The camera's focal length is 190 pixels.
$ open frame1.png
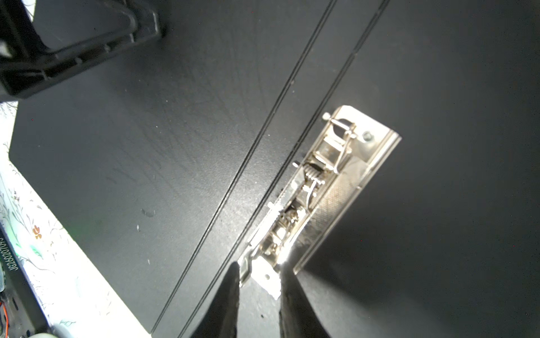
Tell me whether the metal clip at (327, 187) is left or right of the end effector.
Right
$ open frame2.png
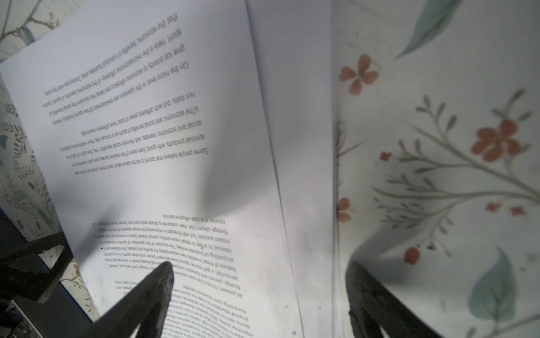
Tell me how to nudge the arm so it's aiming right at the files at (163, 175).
Left 0.059 metres; up 0.029 metres
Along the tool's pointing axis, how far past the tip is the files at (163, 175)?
About 0.042 metres
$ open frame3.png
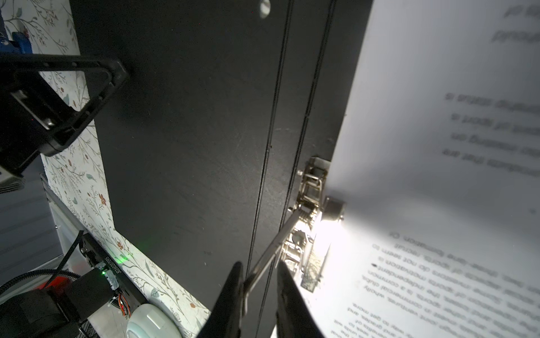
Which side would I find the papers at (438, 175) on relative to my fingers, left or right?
Right
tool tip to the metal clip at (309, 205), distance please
About 0.047 metres
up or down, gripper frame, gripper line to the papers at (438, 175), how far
Up 0.047 metres
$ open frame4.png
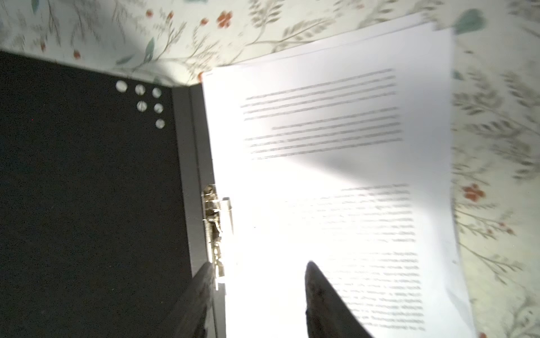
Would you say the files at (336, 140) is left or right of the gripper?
Right
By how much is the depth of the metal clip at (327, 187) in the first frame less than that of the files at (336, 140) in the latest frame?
0.090 metres
